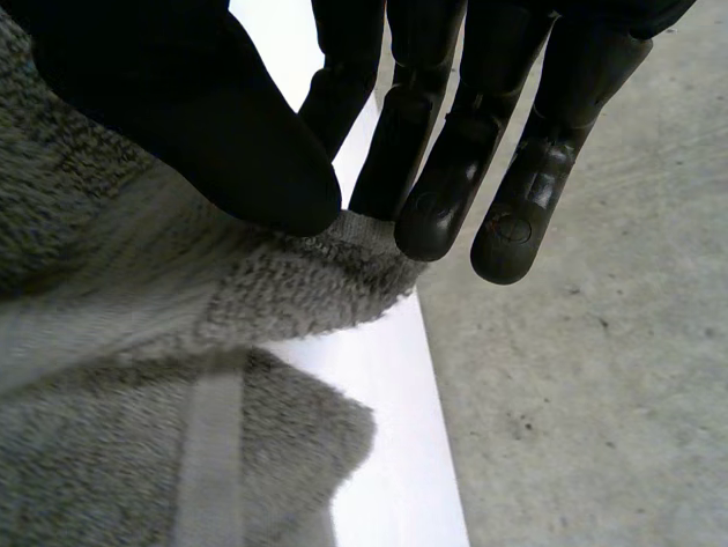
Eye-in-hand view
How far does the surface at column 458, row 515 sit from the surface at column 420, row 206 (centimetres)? about 37.9 cm
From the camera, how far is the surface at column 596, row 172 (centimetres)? about 45.6 cm
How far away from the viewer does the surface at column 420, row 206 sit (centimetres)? about 12.3 cm
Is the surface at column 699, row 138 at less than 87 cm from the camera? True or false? true
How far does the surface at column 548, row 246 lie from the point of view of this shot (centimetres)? about 45.7 cm
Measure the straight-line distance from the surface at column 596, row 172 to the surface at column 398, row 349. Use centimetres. about 27.4 cm
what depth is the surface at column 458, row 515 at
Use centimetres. about 41.1 cm
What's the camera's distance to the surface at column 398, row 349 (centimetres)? about 38.1 cm
